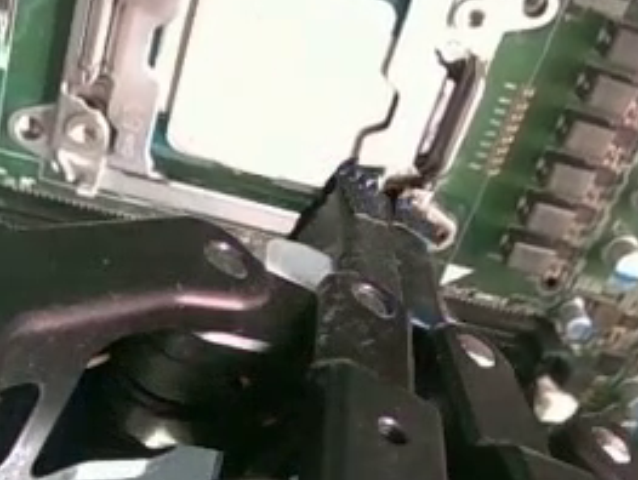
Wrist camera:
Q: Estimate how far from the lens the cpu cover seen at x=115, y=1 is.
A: roughly 18.9 centimeters
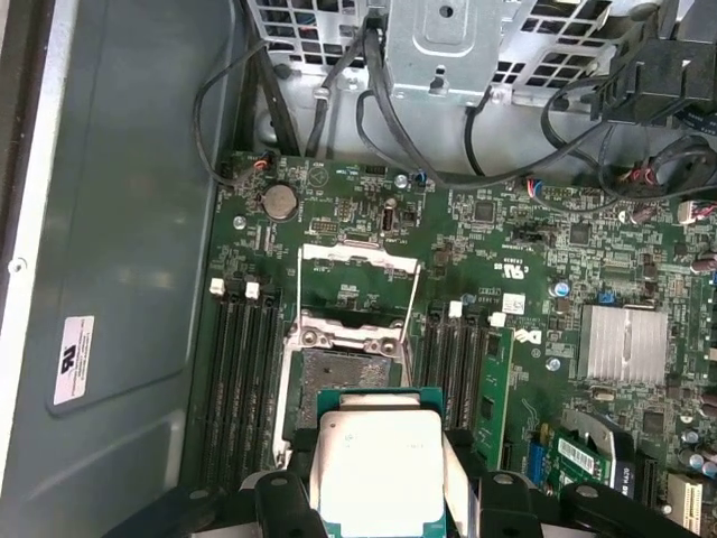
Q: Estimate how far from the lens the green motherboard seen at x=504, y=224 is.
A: roughly 26.7 centimeters
